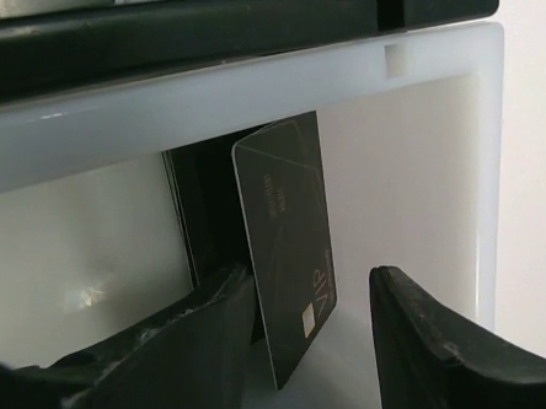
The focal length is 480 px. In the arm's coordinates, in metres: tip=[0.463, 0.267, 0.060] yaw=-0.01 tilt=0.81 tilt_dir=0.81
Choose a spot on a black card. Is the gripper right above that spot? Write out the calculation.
Black card: pixel (278, 163)
Where the gripper would land: (279, 250)
Offset right in the image ≈ 0.003 m
Offset up in the image ≈ 0.029 m
Image right, in the arm's axes = (cos(yaw), sin(yaw)) = (cos(-0.01), sin(-0.01)) = (1.000, -0.010)
Image up, in the arm's axes = (-sin(yaw), cos(yaw)) = (0.010, 1.000)
Move = offset right × image right + offset up × image up = 0.003 × (1.000, -0.010) + 0.029 × (0.010, 1.000) = (0.003, 0.029) m
Target = tip + move = (0.463, 0.267) + (0.003, 0.029) = (0.466, 0.296) m
Length of the move = √(0.003² + 0.029²) = 0.029 m
Lined up (within 0.02 m)? 0.029 ≥ 0.02, so no
